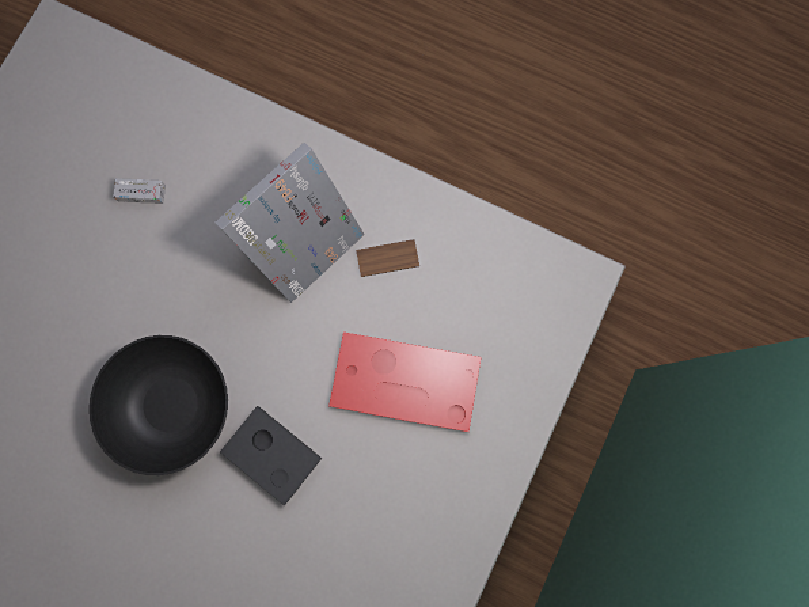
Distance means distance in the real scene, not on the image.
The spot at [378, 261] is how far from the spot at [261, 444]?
around 10 in
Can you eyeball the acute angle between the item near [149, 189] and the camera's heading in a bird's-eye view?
around 88°
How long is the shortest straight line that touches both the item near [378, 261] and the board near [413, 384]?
around 3 in
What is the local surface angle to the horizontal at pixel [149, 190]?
around 1°
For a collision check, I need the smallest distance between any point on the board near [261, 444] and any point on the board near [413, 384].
around 2 in
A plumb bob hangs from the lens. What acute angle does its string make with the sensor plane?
around 82°
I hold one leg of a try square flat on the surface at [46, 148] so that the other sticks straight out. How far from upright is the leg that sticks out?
around 0°
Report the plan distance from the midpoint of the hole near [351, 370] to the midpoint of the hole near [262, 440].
around 5 in
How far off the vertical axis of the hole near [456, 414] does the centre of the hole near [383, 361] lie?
around 4 in
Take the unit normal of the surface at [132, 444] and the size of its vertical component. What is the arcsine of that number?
around 41°
